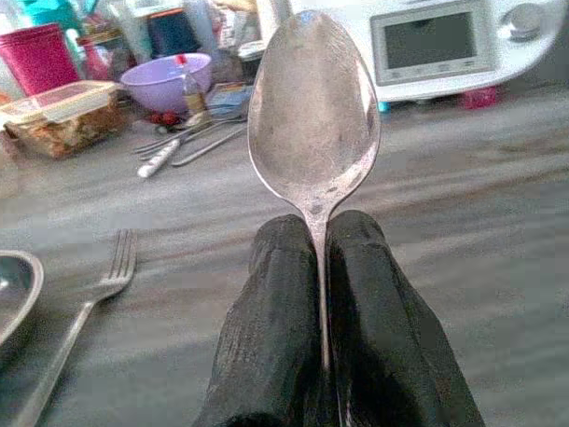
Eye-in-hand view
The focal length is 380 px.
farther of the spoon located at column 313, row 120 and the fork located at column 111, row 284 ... the fork
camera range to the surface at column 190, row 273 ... 9.8 in
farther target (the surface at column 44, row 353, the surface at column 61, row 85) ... the surface at column 61, row 85
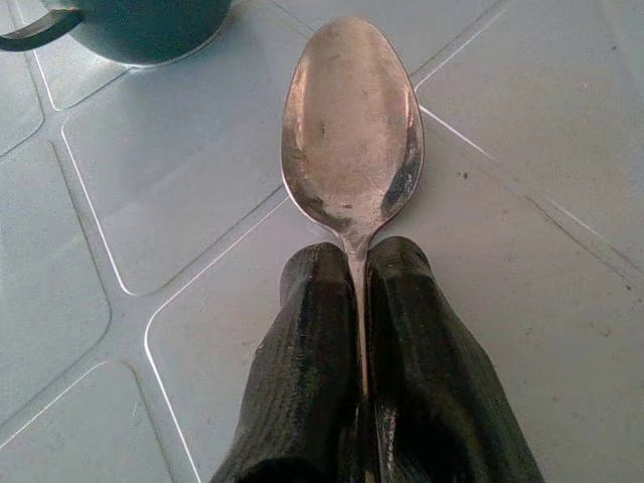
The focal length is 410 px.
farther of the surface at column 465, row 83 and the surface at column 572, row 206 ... the surface at column 465, row 83
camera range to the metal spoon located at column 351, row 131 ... 4.6 in
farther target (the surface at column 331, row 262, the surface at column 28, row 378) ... the surface at column 28, row 378
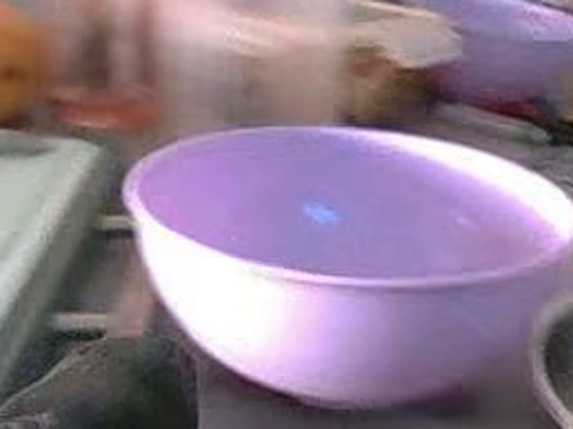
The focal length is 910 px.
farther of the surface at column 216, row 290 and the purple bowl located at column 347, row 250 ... the purple bowl located at column 347, row 250
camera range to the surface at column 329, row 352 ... 9.3 in
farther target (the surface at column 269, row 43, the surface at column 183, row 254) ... the surface at column 269, row 43
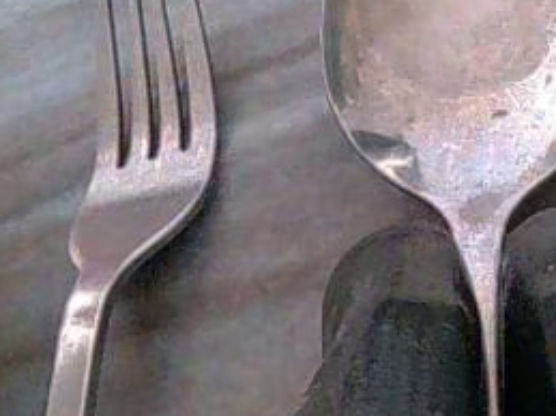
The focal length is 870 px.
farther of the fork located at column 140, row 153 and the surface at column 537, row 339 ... the fork located at column 140, row 153
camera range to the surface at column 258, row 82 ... 5.1 in
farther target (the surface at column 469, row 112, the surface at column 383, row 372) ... the surface at column 469, row 112
